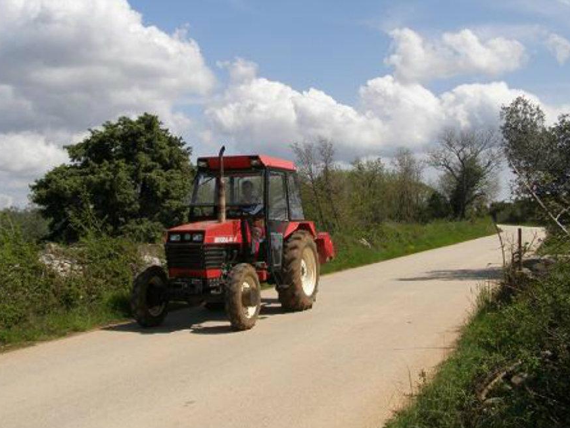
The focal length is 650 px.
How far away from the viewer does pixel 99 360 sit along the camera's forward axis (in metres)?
7.96

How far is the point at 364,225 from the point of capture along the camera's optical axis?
29.0 m

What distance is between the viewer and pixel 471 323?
8987 millimetres

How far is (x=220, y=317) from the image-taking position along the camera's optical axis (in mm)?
11185

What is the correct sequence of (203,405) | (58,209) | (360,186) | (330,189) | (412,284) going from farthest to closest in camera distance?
(360,186) → (330,189) → (58,209) → (412,284) → (203,405)

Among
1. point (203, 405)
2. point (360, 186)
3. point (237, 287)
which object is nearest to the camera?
point (203, 405)

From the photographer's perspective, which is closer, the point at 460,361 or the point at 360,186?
the point at 460,361

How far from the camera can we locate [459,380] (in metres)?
6.07

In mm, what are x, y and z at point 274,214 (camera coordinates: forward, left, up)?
(11257, 182, -17)

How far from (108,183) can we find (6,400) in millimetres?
17122

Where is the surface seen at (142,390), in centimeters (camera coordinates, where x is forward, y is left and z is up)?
(660, 145, -179)

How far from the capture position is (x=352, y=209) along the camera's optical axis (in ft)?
94.8

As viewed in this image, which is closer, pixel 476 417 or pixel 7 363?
pixel 476 417

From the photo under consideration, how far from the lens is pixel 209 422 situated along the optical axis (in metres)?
5.58

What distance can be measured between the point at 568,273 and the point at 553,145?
9.40 metres

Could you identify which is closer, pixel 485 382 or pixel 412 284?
pixel 485 382

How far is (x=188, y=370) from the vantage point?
7.36m

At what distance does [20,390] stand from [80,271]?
4648 millimetres

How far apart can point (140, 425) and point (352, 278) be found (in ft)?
37.9

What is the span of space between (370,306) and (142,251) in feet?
15.2

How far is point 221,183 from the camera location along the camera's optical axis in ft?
34.4

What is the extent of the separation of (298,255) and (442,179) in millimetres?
62030

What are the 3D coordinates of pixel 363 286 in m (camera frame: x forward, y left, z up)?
(14.87, -1.79, -1.65)
